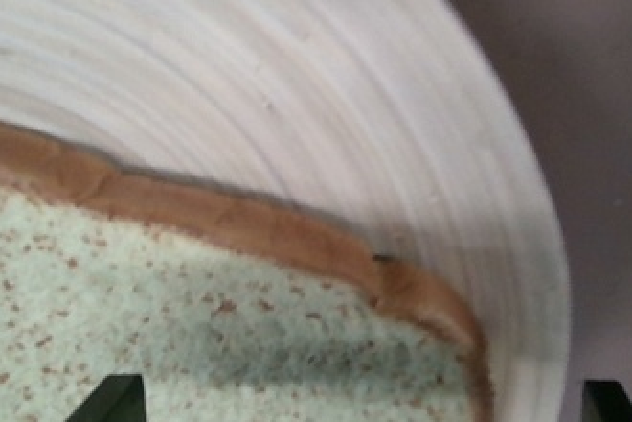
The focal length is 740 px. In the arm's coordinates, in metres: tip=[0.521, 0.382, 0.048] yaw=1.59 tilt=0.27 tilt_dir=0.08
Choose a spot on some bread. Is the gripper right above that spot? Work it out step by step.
Bread: at (184, 353)
Spot straight below the gripper: (370, 372)
Error right in the picture ≈ -0.044 m
Error up in the picture ≈ 0.003 m
Picture right, in the arm's axes = (cos(yaw), sin(yaw)) = (cos(1.59), sin(1.59)) = (-0.019, 1.000)
Picture up, in the arm's axes = (-sin(yaw), cos(yaw)) = (-1.000, -0.019)
Move = error right × picture right + error up × picture up = -0.044 × (-0.019, 1.000) + 0.003 × (-1.000, -0.019) = (-0.002, -0.044) m
Target = tip + move = (0.521, 0.382) + (-0.002, -0.044) = (0.519, 0.338) m
Distance to move = √((-0.002)² + (-0.044)²) = 0.044 m
Lined up (within 0.02 m)? 0.044 ≥ 0.02, so no
